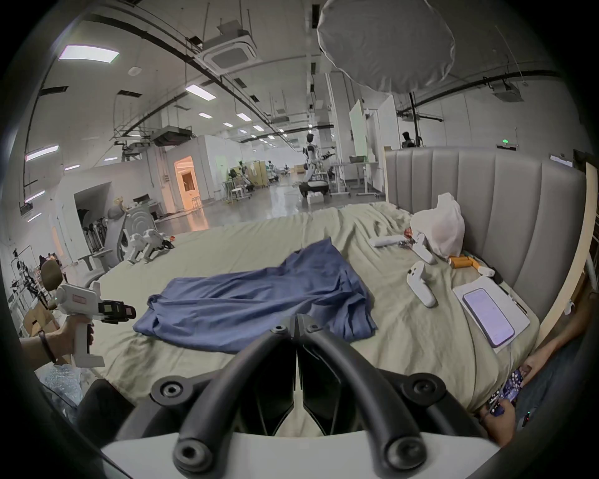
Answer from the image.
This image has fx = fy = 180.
(1) Please compare the surface at (269,223) and the surface at (296,173) and say which is nearer to the camera. Tell me briefly.
Solution: Should be the surface at (269,223).
(2) Please compare the surface at (162,355) and the surface at (206,97) and say which is nearer to the camera. Tell me briefly.
Solution: Should be the surface at (162,355).
(3) Please compare the surface at (341,155) and the surface at (404,307) and say which is nearer to the camera. Tell me briefly.
Solution: Should be the surface at (404,307).
(4) Depth reading at the surface at (318,154) (m)? Tell me briefly.
Solution: The depth is 3.84 metres.
(5) what is distance between the surface at (341,155) and the surface at (318,154)
I need it in m. Tell me briefly.
Solution: Just about 1.67 metres.
(6) How far is the surface at (404,307) located from the surface at (269,223) (m)? Tell me briefly.
Solution: I'd say 0.86 metres.
(7) Could you work out the distance between the surface at (296,173) and the surface at (206,97) (m)? Tell me briefly.
Solution: About 4.26 metres.
